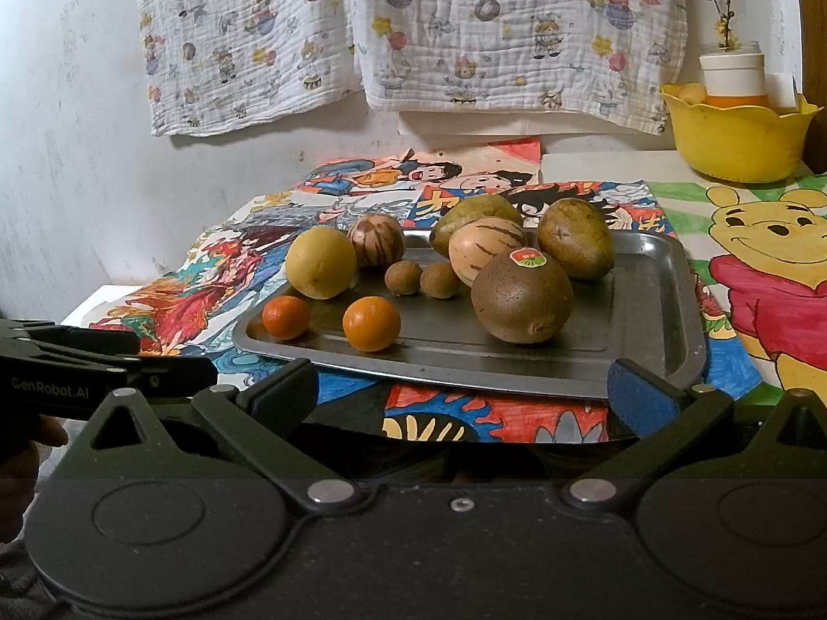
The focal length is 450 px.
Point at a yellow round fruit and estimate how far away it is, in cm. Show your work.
Location: (319, 259)
Edges: (289, 247), (352, 278)
Apparent size = √((352 − 289)² + (278 − 247)²) = 70 px
Real size ≈ 5.5 cm
Distance from the camera = focal length × real size ÷ apparent size = 450 × 5.5 ÷ 70 = 35.4 cm
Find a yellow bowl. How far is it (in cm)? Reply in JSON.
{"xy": [738, 143], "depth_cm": 40.9}
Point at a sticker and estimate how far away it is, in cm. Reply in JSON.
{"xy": [525, 256], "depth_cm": 25.3}
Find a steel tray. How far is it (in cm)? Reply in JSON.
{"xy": [642, 313], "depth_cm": 26.9}
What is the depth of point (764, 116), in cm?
37.0
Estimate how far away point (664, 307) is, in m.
0.267
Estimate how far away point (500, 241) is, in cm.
29.3
